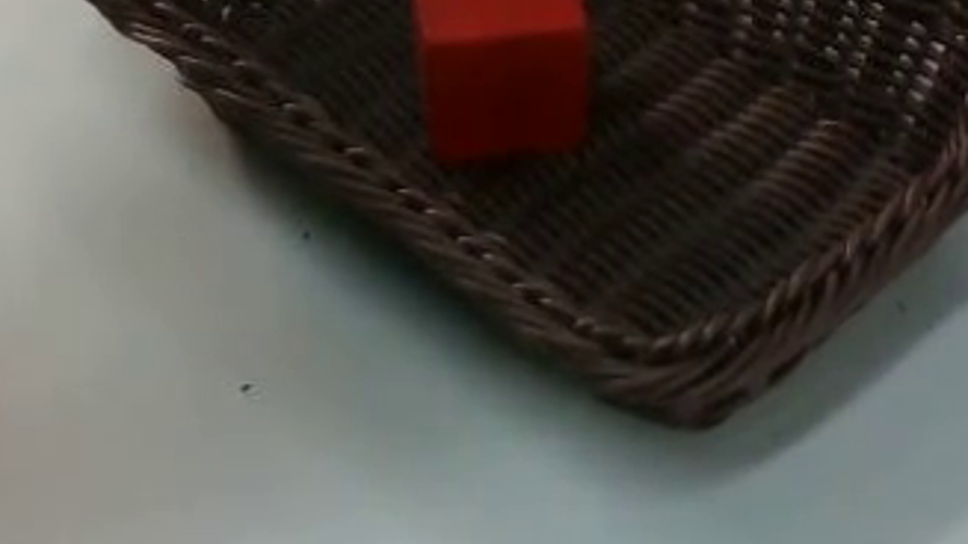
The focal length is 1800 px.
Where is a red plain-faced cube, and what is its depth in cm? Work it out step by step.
Location: (501, 19)
Opposite edges: (418, 51), (586, 34)
Span in pixels = sqrt((586 - 418)**2 + (51 - 34)**2) = 169 px
True span ~ 4.9 cm
Distance = focal length * true span / span in pixels = 1800 * 4.9 / 169 = 52.2 cm
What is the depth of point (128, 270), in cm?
54.8
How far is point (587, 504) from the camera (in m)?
0.481
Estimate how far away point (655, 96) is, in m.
0.583
